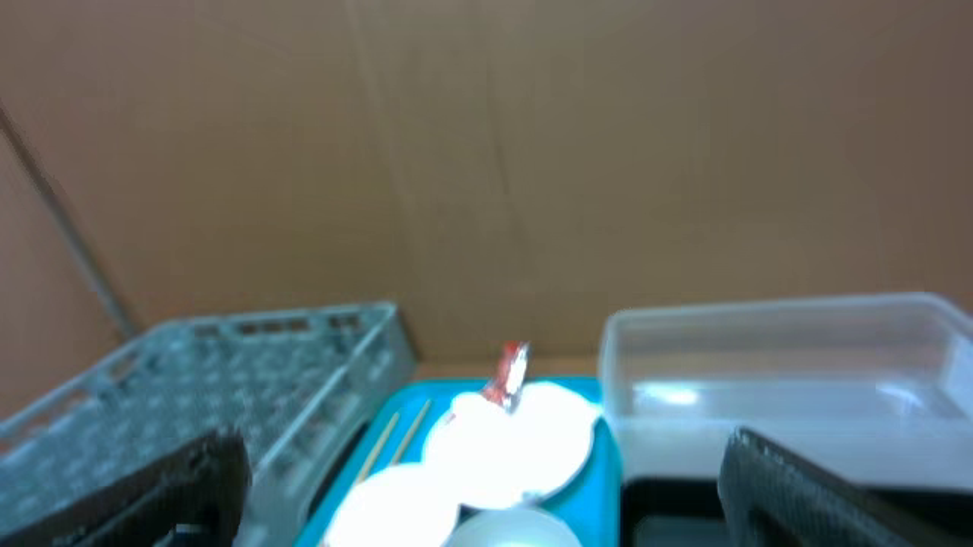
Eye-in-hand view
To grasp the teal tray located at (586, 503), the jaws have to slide right.
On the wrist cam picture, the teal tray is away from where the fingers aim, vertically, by 31.9 centimeters down.
